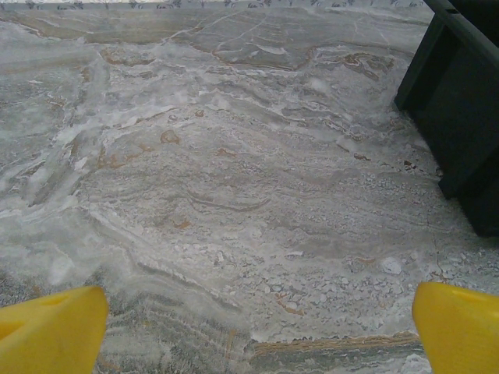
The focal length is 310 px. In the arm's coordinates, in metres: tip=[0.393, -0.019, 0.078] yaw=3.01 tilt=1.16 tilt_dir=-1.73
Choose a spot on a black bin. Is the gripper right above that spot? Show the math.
Black bin: at (447, 93)
Spot straight below the gripper: (249, 351)
Error right in the picture ≈ 0.133 m
Error up in the picture ≈ 0.153 m
Picture right, in the arm's axes = (cos(yaw), sin(yaw)) = (cos(3.01), sin(3.01)) = (-0.991, 0.131)
Picture up, in the arm's axes = (-sin(yaw), cos(yaw)) = (-0.131, -0.991)
Move = error right × picture right + error up × picture up = 0.133 × (-0.991, 0.131) + 0.153 × (-0.131, -0.991) = (-0.152, -0.134) m
Target = tip + move = (0.393, -0.019) + (-0.152, -0.134) = (0.241, -0.153) m
Length of the move = √((-0.152)² + (-0.134)²) = 0.203 m
Lined up (within 0.02 m)? 0.203 ≥ 0.02, so no
